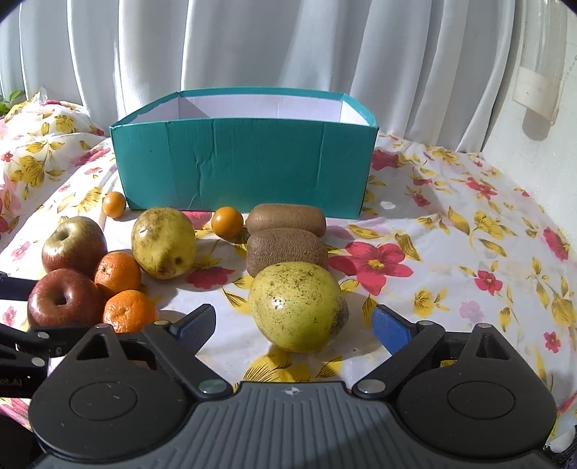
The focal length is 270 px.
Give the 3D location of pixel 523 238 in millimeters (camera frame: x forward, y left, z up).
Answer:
(303, -357, 7)

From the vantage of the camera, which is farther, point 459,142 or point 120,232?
point 459,142

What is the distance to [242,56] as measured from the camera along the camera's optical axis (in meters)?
0.422

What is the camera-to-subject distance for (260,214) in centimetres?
23.5

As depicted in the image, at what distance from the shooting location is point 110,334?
7.1 cm

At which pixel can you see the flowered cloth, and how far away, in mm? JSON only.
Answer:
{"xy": [450, 252], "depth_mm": 265}

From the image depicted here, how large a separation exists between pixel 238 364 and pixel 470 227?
329mm

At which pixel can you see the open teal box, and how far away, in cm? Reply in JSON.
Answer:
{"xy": [241, 162], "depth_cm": 24.7}

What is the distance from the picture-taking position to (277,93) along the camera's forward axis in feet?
1.240

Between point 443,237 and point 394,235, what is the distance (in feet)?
0.220

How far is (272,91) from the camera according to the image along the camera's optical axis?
1.229 ft

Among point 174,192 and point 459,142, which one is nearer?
point 174,192

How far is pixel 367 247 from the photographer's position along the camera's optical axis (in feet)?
0.849

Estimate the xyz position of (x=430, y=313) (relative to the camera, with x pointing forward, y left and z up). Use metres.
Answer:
(0.203, -0.117, -0.060)

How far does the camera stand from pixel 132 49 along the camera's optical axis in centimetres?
36.2

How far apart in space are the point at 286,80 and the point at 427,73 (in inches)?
11.78

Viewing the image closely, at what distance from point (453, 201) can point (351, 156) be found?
21.8 cm

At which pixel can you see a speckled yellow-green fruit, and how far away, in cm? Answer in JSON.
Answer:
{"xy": [296, 307], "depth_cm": 14.6}

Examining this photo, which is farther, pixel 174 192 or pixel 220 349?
pixel 174 192

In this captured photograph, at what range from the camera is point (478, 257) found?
0.861ft
